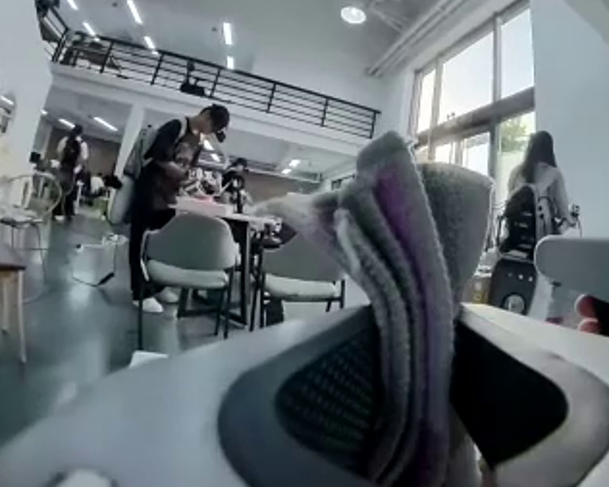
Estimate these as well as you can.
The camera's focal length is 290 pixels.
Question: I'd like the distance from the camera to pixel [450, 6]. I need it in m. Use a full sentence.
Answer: The estimated depth of pixel [450, 6] from the camera is 3.49 m.

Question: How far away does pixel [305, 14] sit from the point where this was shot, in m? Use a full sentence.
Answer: The range from the camera to pixel [305, 14] is 5.07 m.

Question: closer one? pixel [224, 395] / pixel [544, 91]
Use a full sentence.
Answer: Comparing how far pixel [224, 395] and pixel [544, 91] are from the camera, the nearer is pixel [224, 395].

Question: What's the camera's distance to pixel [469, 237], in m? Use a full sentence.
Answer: Relative to the camera, pixel [469, 237] sits at a depth of 0.09 m.

